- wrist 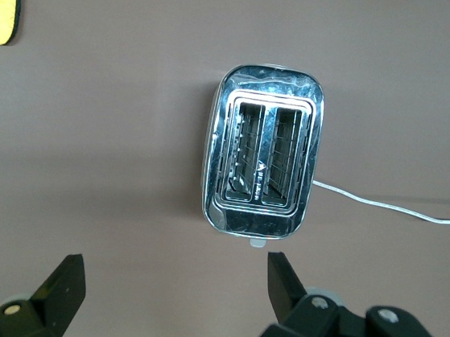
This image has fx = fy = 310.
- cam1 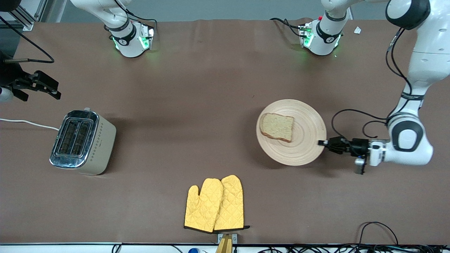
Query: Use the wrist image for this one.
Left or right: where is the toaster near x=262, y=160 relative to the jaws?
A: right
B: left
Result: A
